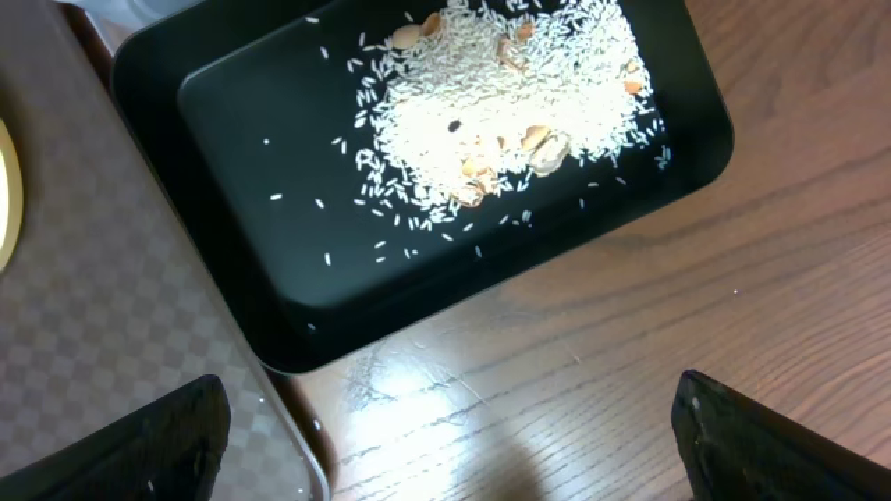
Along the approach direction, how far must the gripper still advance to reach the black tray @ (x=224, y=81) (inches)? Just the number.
7.8
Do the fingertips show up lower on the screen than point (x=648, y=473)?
no
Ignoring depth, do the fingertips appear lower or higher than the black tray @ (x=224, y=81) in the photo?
lower
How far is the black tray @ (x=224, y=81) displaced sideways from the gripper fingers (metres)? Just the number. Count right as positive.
-0.125
